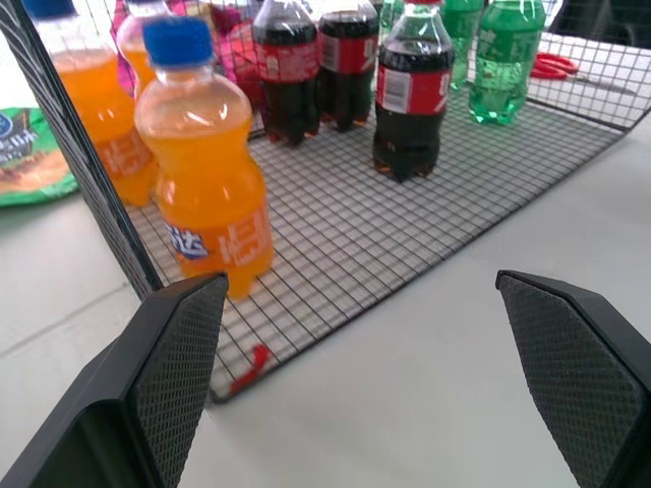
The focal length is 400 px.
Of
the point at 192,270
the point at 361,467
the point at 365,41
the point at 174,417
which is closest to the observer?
the point at 174,417

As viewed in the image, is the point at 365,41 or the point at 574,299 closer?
the point at 574,299

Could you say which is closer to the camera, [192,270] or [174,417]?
[174,417]

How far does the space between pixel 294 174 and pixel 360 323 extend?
0.615 feet

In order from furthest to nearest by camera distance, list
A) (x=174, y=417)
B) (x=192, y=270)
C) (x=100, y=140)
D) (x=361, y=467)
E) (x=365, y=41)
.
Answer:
(x=365, y=41) → (x=100, y=140) → (x=192, y=270) → (x=361, y=467) → (x=174, y=417)

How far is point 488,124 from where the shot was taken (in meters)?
0.456

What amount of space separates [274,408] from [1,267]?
0.246m

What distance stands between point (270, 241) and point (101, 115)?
165 mm

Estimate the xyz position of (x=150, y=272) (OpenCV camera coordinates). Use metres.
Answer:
(-0.063, 0.009, 0.143)

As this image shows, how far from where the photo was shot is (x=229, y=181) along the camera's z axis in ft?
0.707

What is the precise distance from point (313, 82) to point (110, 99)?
7.02 inches

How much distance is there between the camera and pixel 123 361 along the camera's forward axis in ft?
0.207

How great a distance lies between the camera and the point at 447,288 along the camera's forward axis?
0.271m

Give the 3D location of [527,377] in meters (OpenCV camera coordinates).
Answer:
(0.047, 0.030, 0.092)

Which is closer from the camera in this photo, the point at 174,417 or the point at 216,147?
the point at 174,417

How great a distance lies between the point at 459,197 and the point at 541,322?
0.282m

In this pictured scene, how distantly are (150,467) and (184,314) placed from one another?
1.04 inches

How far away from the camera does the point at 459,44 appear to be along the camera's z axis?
1.562 ft

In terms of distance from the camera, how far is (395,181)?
1.227 ft

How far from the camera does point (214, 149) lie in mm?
198

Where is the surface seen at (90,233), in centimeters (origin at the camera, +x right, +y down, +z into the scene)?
(-19.3, -1.2, 32.6)

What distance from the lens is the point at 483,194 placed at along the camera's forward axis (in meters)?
0.353

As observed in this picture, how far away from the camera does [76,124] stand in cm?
13.6
